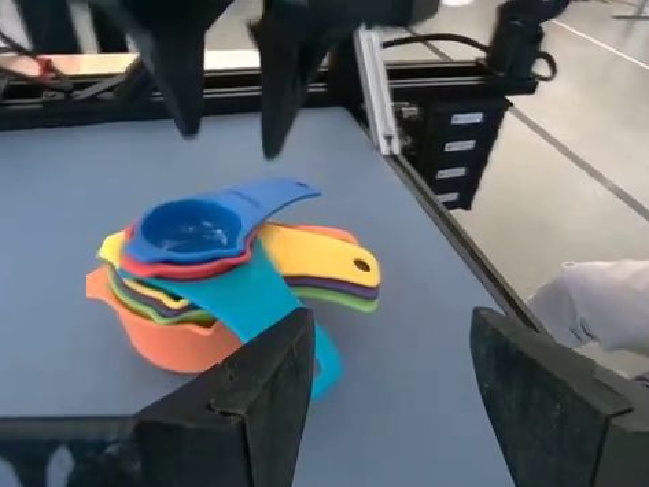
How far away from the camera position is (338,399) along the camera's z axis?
0.24 meters

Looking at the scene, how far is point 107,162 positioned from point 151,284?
229 millimetres

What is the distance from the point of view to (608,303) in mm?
670

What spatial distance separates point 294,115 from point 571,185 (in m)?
2.08

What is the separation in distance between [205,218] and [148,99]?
252mm

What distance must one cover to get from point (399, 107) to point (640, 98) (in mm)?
3144

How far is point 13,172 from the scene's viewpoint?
1.220 feet

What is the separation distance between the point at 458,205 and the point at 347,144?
286mm

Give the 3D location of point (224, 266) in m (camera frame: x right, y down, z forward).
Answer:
(-0.046, 0.011, 0.211)

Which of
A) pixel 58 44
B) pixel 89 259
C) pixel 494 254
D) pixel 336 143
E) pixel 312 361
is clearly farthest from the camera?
pixel 494 254

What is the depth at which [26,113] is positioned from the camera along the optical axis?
0.41 meters

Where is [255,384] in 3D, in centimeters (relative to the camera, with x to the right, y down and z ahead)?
(-1.0, 2.1, 6.8)

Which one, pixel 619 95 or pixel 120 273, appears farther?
pixel 619 95

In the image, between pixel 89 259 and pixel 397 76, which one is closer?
pixel 89 259

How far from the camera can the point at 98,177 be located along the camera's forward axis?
37.4 cm

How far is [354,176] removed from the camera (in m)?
0.40

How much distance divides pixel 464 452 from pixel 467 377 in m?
0.04

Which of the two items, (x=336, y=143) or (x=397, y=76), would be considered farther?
(x=397, y=76)

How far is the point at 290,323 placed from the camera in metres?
0.10

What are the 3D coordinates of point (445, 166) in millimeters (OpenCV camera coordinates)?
(167, -106, 604)

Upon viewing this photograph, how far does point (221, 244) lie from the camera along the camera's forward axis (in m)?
0.24

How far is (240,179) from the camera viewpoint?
388 mm

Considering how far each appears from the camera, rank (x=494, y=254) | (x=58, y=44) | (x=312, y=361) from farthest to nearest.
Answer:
(x=494, y=254)
(x=58, y=44)
(x=312, y=361)
